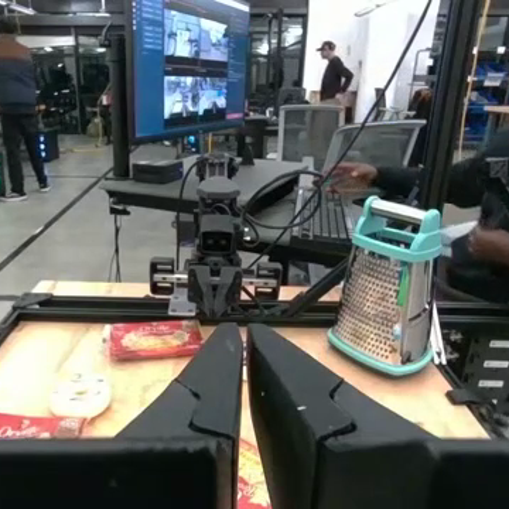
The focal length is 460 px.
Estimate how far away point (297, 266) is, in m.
1.072
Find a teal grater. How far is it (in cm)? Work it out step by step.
Location: (385, 283)
Endpoints: (374, 369), (411, 207)
Apparent span = √((411 - 374)² + (369 - 207)²) = 166 px
Physical span ≈ 24.8 cm
Depth = focal length · physical span / apparent span = 460 · 24.8 / 166 = 68.7 cm
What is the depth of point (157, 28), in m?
1.135
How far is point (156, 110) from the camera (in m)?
1.205
